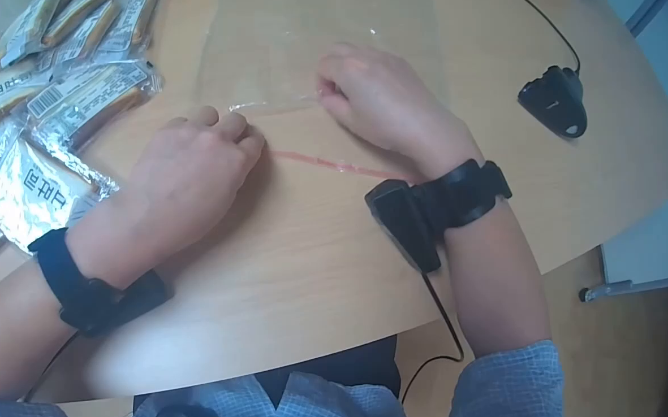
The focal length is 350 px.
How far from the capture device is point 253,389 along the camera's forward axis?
31.1 centimetres

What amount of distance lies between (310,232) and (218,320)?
0.320 feet

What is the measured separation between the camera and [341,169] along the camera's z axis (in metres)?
0.29

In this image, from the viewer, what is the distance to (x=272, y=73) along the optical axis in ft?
1.01

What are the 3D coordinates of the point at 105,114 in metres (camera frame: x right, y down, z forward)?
(-0.196, -0.094, 0.256)

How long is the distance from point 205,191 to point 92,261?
0.256ft

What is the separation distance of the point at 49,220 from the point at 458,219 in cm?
31.6

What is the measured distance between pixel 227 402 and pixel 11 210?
27.7 cm

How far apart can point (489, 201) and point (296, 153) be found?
15.8 centimetres

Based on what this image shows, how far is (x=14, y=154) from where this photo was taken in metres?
0.20

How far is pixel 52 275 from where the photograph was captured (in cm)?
14.2

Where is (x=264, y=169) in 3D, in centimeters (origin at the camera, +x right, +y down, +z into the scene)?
(-5.6, -3.2, 28.1)

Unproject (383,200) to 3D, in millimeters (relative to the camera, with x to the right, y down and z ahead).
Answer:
(34, -6, 240)

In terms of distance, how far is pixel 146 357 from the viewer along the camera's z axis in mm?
218

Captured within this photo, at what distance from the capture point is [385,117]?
233 mm

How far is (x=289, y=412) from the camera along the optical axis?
0.29 metres

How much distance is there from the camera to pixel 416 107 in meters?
0.23
